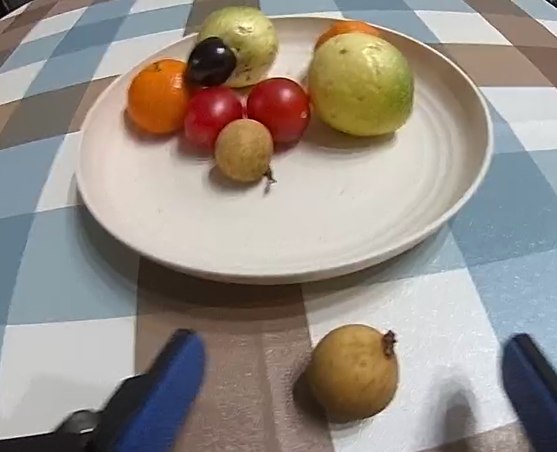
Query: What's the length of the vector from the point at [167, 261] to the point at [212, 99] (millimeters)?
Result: Looks like 90 mm.
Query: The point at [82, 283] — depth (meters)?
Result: Roughly 0.168 m.
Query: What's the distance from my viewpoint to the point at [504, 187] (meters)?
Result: It's about 0.184 m away.
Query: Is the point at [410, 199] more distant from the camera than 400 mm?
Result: nope
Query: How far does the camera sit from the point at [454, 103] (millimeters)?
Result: 204 mm or so.
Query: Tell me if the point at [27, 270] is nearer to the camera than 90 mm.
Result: nope
